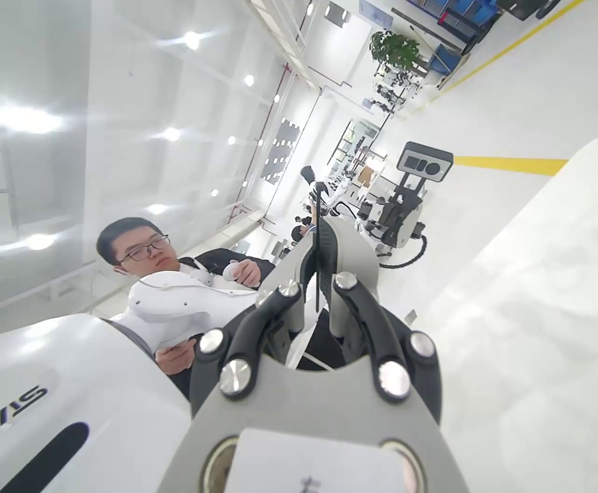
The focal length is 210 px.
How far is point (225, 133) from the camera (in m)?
5.842
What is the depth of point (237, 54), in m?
5.060
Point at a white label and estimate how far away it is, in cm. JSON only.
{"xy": [317, 460], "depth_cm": 4.5}
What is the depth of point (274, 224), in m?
8.259
